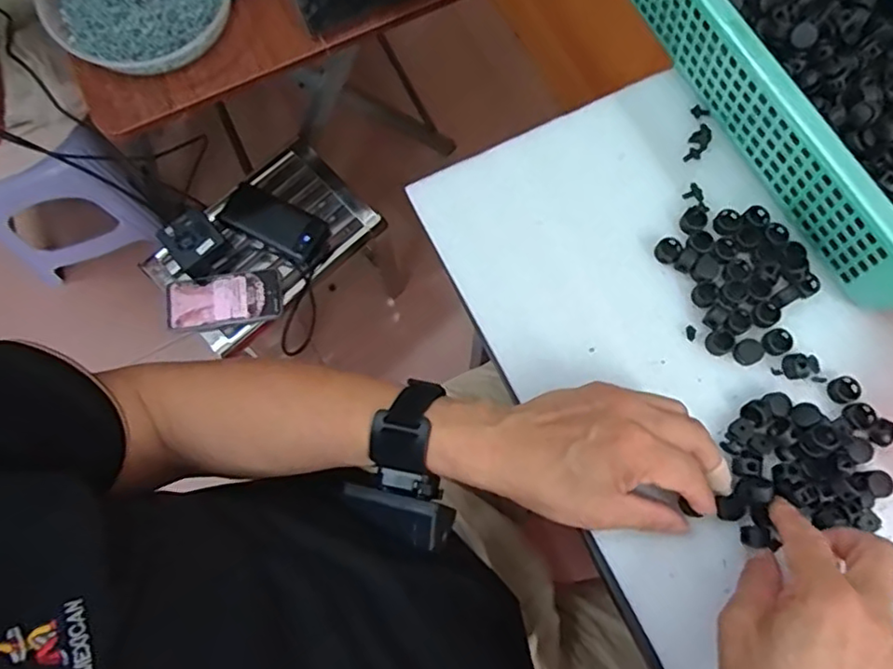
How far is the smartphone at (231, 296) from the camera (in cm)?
89.2
